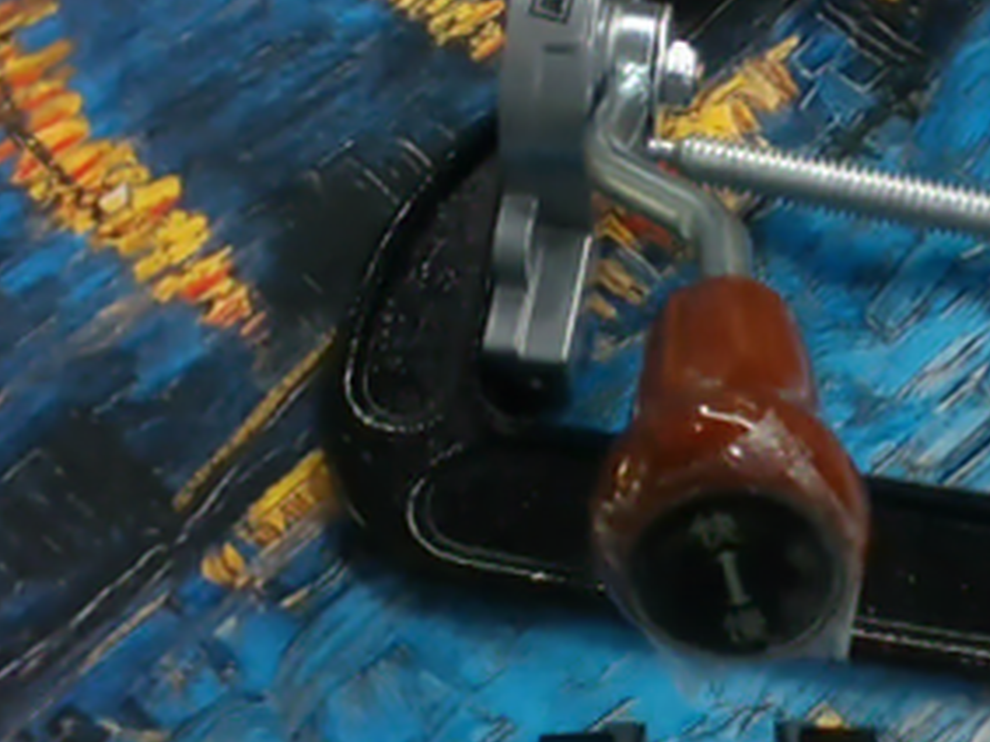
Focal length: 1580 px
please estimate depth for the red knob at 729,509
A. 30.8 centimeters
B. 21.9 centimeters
B.
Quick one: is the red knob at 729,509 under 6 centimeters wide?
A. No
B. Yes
B.
